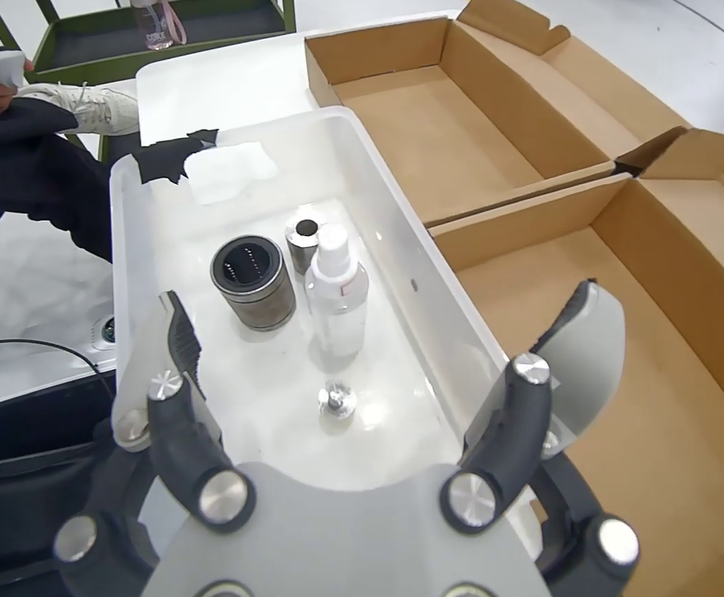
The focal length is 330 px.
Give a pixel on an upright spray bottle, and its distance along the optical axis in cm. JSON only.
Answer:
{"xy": [337, 296], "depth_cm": 18.2}

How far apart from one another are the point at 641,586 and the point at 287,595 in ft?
0.946

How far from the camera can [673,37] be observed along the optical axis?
1.888m

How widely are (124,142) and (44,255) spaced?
425 millimetres

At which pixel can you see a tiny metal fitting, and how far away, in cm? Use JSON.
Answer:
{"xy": [337, 402], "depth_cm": 21.7}

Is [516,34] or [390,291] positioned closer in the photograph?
[390,291]

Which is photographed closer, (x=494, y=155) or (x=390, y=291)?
(x=390, y=291)

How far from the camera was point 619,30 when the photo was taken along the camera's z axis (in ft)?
6.160

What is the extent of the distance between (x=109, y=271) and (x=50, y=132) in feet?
1.931

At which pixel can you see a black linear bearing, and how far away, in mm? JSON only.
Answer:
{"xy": [252, 287], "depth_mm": 224}

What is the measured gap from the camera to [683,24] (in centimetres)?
202.3

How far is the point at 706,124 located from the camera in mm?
1428

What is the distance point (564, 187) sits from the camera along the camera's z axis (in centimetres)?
27.7

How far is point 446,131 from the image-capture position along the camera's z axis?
39.4cm

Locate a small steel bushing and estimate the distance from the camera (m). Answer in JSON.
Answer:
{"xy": [302, 244], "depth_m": 0.263}

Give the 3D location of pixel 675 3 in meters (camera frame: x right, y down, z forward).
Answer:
(2.660, -2.470, 2.243)

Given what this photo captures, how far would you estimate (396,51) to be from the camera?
425mm

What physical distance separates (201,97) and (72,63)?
2.314 feet

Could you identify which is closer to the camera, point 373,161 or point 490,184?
point 373,161

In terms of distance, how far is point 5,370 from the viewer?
0.474 m

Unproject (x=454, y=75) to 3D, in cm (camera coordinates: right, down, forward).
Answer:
(13.2, -32.1, 44.0)
